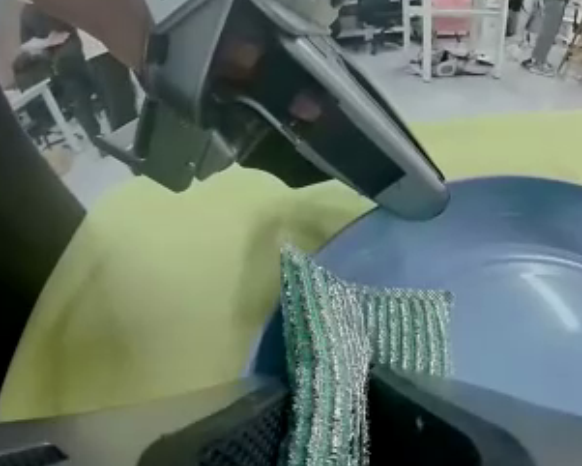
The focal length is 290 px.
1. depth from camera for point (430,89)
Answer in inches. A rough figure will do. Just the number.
79
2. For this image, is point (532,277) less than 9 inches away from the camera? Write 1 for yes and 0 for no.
1
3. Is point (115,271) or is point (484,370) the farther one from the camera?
point (115,271)
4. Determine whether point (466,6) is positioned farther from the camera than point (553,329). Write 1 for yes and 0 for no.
1
